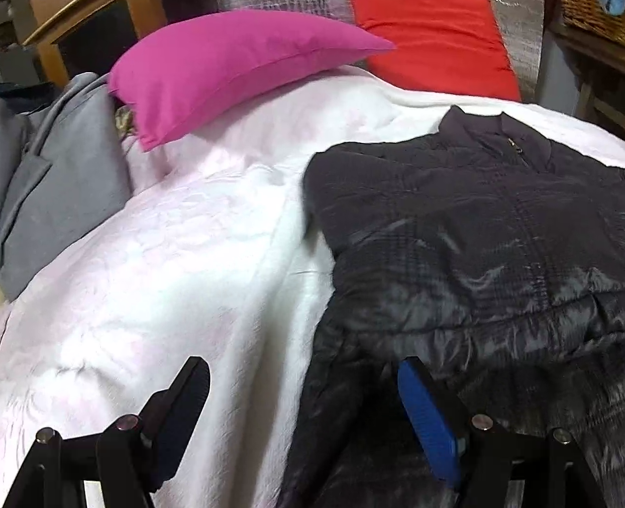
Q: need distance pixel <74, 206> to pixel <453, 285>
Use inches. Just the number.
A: 18.4
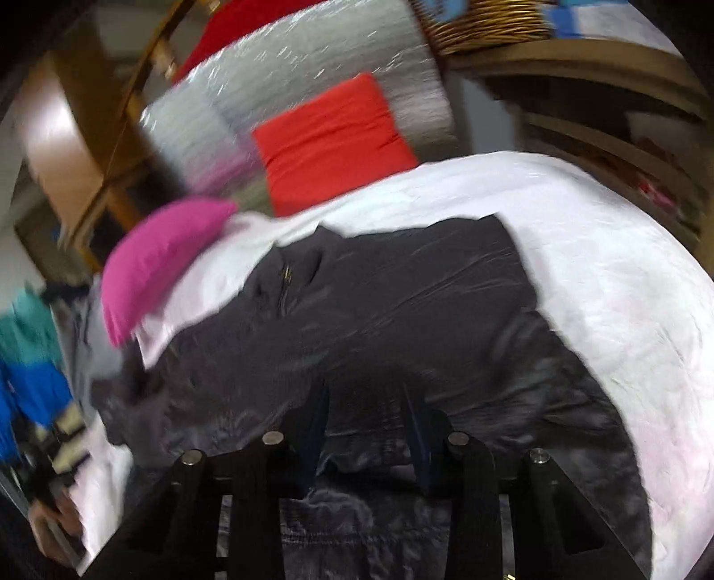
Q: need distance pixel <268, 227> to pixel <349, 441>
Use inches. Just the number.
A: 20.8
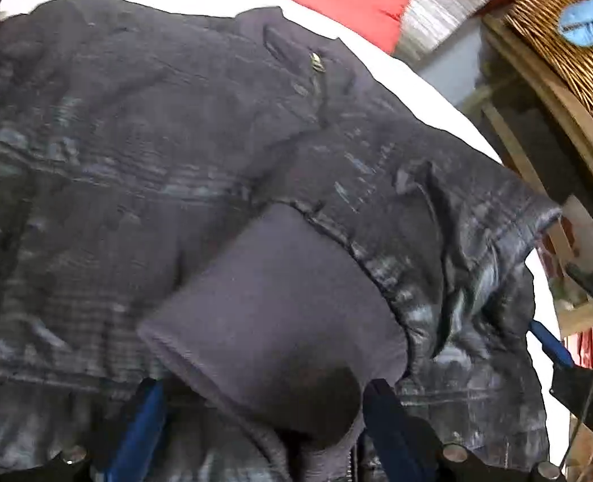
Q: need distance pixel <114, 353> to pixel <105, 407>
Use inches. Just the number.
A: 0.8
